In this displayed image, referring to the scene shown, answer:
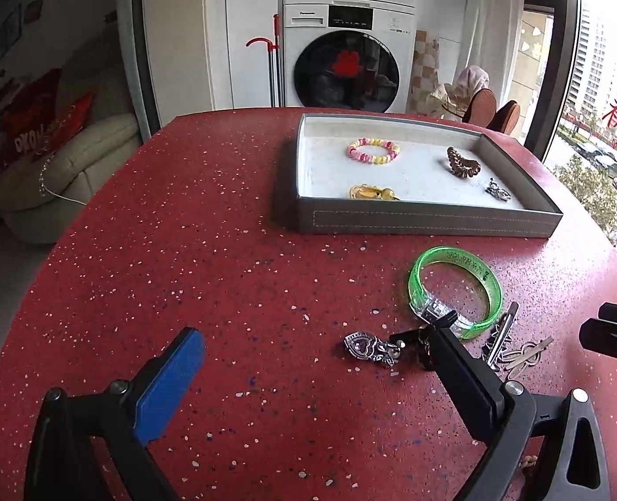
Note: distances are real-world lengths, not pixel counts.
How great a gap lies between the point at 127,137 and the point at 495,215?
124.6 cm

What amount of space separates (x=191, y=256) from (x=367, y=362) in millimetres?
156

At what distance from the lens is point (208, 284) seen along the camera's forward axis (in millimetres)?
188

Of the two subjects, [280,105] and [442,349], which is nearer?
[442,349]

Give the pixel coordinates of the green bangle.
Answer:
[456, 292]

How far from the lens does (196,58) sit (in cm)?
76.2

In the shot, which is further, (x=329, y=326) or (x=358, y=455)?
(x=329, y=326)

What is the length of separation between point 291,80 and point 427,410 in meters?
1.317

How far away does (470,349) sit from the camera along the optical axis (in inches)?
5.80

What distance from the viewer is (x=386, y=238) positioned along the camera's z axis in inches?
8.66

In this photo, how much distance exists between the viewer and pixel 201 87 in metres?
0.855

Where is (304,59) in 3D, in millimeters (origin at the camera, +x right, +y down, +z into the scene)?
(-26, -865, 1008)

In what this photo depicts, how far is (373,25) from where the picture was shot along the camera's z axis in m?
0.864

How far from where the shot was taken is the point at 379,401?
0.426ft

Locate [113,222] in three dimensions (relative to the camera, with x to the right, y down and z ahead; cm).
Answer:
(-21.6, -3.1, 24.4)

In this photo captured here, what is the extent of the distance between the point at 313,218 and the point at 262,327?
0.092 metres

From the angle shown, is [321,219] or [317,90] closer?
[321,219]

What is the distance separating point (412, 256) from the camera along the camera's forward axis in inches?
8.08
